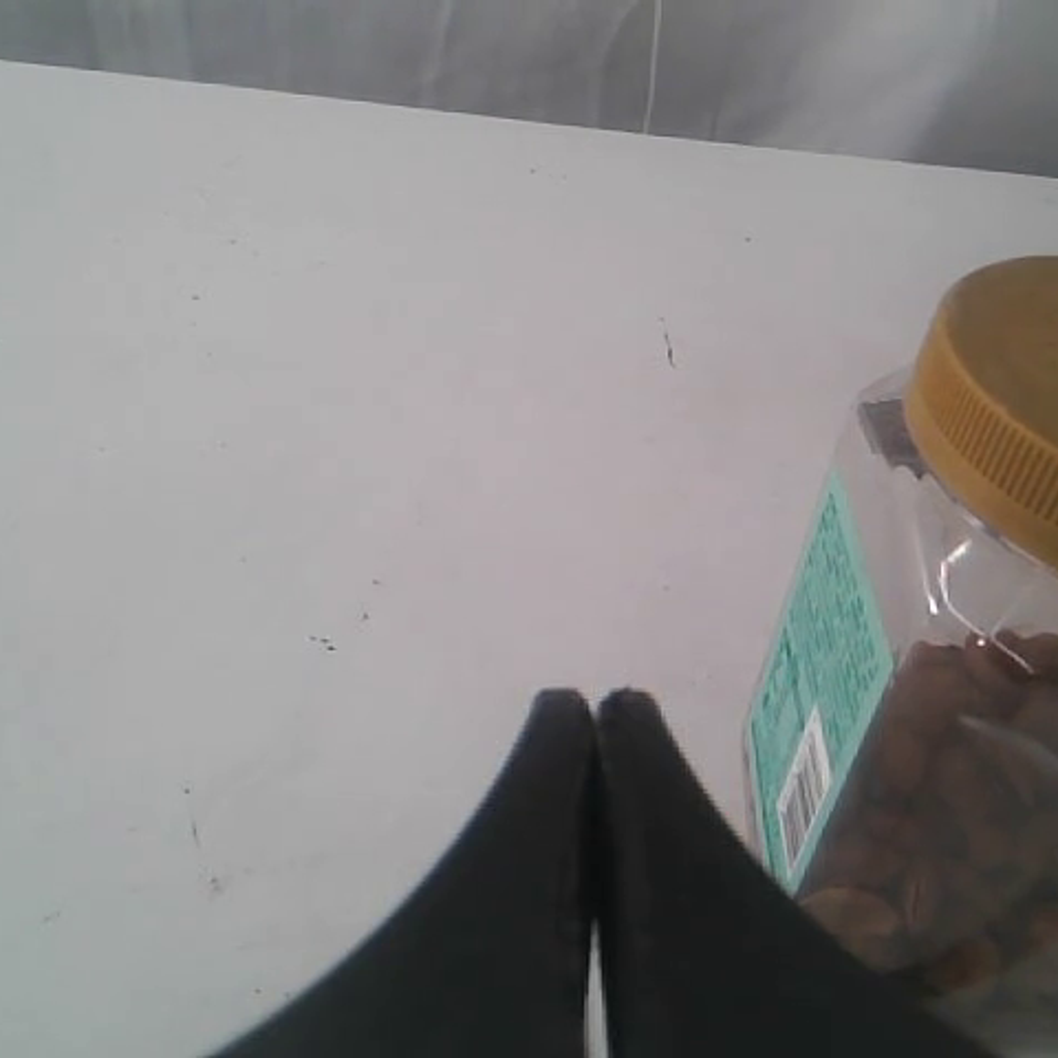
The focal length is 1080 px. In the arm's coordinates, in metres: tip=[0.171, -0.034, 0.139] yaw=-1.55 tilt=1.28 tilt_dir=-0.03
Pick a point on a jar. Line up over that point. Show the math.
Jar: at (1026, 640)
Where the gripper would land: below the picture
Error right in the picture ≈ 0.076 m
Error up in the picture ≈ 0.051 m
Picture right, in the arm's axes = (cos(yaw), sin(yaw)) = (cos(-1.55), sin(-1.55)) = (0.021, -1.000)
Picture up, in the arm's axes = (-sin(yaw), cos(yaw)) = (1.000, 0.021)
Move = error right · picture right + error up · picture up = 0.076 · (0.021, -1.000) + 0.051 · (1.000, 0.021) = (0.053, -0.075) m
Target = tip + move = (0.171, -0.034) + (0.053, -0.075) = (0.224, -0.109) m
Length of the move = √(0.053² + (-0.075)²) = 0.092 m
Lined up to begin with (within 0.02 m)? 0.092 ≥ 0.02, so no
